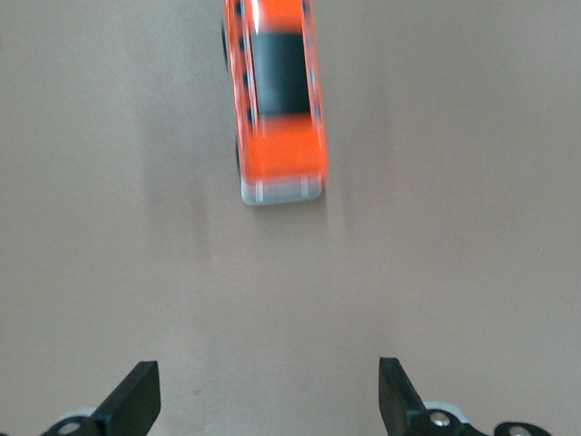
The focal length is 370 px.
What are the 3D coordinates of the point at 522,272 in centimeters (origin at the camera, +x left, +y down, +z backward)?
(-17.1, 4.0, -26.9)

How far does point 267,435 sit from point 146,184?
182mm

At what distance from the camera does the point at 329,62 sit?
250 mm

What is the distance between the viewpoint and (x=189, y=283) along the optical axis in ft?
0.773

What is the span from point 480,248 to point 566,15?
18.5 cm

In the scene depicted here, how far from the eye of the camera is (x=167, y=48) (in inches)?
9.25

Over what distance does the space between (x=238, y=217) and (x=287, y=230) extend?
0.108ft

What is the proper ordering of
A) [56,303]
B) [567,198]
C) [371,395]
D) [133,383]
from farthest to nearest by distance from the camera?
[567,198]
[371,395]
[56,303]
[133,383]

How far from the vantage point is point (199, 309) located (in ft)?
0.776

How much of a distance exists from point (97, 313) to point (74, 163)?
0.306 feet

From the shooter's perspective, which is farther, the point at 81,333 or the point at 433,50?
the point at 433,50

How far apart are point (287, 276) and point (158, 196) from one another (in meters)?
0.096

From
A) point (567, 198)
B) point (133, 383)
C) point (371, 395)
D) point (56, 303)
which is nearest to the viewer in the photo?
point (133, 383)

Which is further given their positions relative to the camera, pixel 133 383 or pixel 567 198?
pixel 567 198

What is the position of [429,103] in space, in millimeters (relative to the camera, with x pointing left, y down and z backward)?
(-98, -80, -260)

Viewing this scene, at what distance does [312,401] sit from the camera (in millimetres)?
246

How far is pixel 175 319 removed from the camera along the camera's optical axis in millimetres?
234

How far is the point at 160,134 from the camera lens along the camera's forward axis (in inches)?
9.21

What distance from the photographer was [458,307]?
0.262 m

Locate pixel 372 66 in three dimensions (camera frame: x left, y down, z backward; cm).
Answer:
(-5.6, -10.3, -25.4)

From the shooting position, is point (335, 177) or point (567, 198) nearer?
point (335, 177)

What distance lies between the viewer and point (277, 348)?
0.798ft

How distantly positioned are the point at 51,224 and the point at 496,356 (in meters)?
0.313
